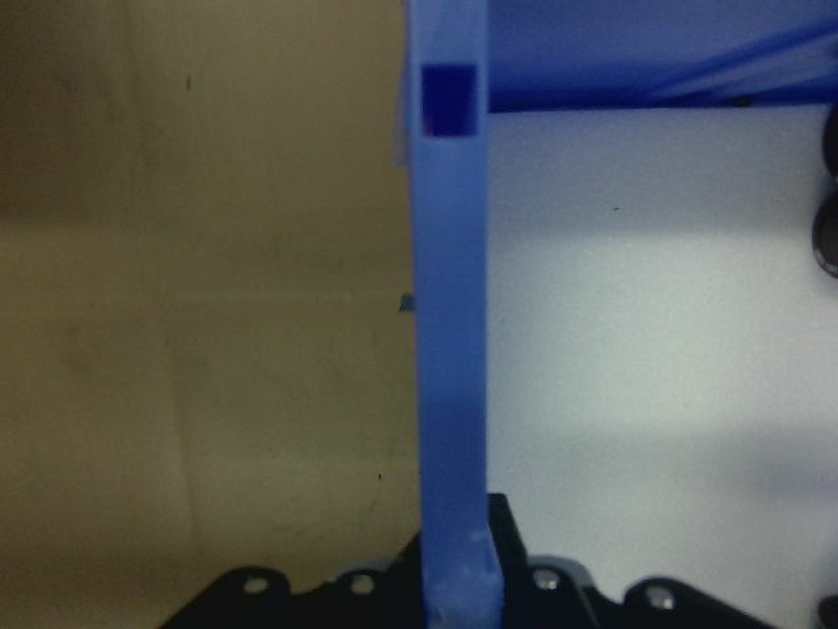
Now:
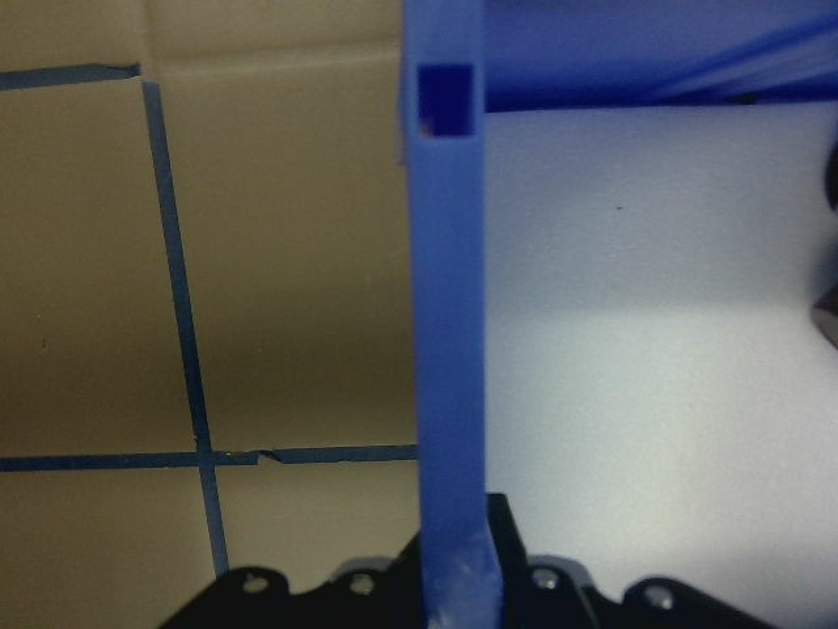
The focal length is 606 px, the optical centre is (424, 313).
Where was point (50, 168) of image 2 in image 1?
out of view
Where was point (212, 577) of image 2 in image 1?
out of view
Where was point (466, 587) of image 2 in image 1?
moved
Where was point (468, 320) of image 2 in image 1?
moved
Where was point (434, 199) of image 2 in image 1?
moved
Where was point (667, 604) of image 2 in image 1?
on the gripper
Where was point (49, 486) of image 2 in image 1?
out of view
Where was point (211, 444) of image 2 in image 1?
out of view
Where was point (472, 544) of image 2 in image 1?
moved
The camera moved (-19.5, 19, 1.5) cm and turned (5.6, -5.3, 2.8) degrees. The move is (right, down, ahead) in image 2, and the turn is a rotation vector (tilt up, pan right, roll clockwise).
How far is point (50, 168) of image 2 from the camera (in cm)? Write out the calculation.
In image 1: out of view, so can't triangulate
Estimated depth ≈ 36.6 cm
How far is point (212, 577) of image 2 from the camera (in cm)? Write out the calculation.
In image 1: out of view, so can't triangulate
Estimated depth ≈ 41.0 cm
